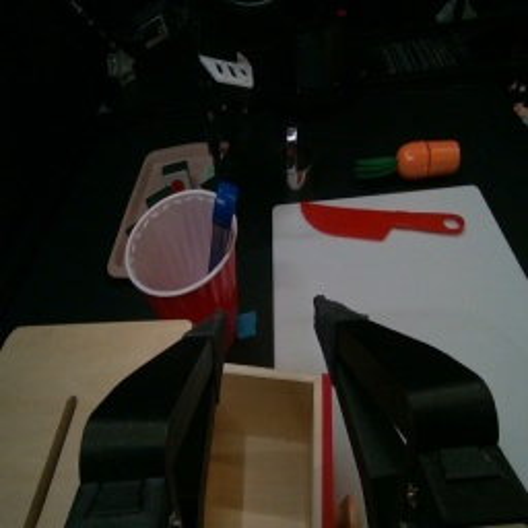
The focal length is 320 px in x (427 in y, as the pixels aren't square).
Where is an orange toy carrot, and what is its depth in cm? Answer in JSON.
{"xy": [423, 157], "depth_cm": 40.1}
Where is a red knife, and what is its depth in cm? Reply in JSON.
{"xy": [382, 223], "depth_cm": 38.5}
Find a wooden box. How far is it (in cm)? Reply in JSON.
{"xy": [267, 450], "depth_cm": 26.3}
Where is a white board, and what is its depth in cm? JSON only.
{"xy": [411, 289], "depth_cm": 33.3}
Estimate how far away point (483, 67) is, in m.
0.527
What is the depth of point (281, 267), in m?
0.374
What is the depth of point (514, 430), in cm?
25.2
